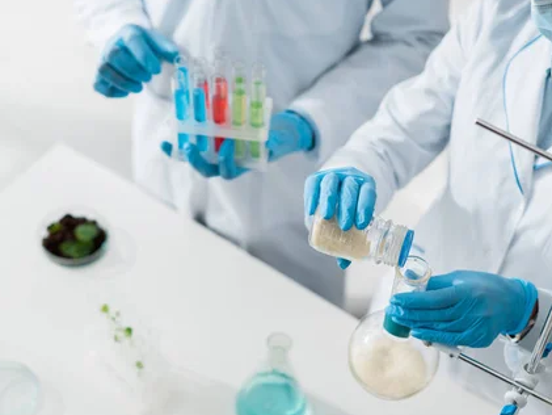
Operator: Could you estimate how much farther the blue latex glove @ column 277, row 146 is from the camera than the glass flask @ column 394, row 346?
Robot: 0.29m
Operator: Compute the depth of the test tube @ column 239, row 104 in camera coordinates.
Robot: 1.54m
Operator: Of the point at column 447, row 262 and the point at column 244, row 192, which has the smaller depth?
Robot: the point at column 447, row 262
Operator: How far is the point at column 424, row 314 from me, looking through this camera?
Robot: 1.23m
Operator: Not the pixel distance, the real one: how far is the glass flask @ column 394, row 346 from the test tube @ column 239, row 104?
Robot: 0.43m
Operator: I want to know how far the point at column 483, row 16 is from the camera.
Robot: 1.40m
